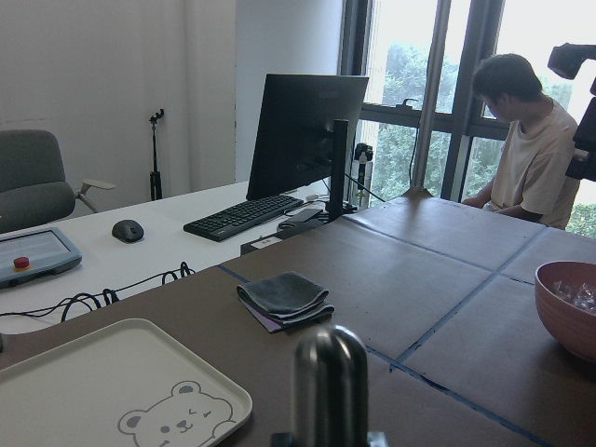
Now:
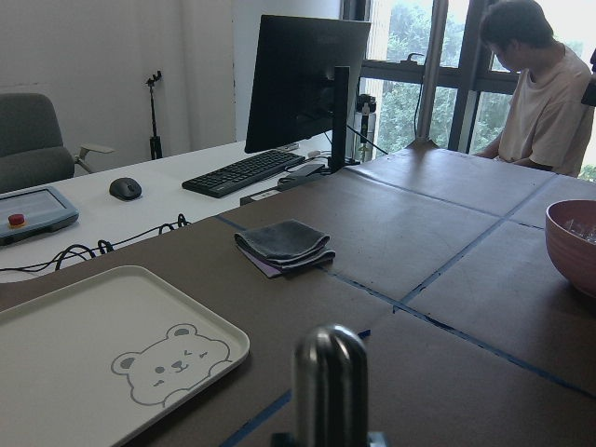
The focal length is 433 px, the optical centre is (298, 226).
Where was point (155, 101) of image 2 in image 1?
[156, 138]
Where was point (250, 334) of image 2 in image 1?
[252, 393]
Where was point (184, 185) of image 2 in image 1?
[186, 228]
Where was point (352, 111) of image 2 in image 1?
[350, 160]
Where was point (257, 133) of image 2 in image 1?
[259, 181]
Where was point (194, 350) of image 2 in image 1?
[198, 409]
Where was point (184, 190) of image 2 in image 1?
[186, 233]
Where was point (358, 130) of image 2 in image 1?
[355, 178]
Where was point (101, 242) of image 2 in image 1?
[105, 291]
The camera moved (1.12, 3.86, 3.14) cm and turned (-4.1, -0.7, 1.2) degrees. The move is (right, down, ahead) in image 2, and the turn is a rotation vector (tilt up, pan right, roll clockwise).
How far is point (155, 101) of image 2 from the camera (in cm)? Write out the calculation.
In image 1: (156, 138)
Lens distortion: small
Corrected for the turn = (156, 138) rotated by (4.1, 0.7, -1.2) degrees = (157, 109)
Parallax in y = 109 - 101 = 8 px, too small to triangulate
Depth by eye ≈ 271.2 cm
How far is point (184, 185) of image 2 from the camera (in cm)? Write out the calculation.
In image 1: (186, 228)
Lens distortion: small
Corrected for the turn = (186, 228) rotated by (4.1, 0.7, -1.2) degrees = (191, 199)
Parallax in y = 199 - 185 = 14 px
Pixels from centre = 199 - 226 = -27 px
Depth = (focal length * move down - pixels from centre * move ahead) / parallax = (433 * 3.86 - (-27) * 3.14) / 14 = (1671.38 - (-84.78)) / 14 = 1756.16 / 14 = 125.4 cm
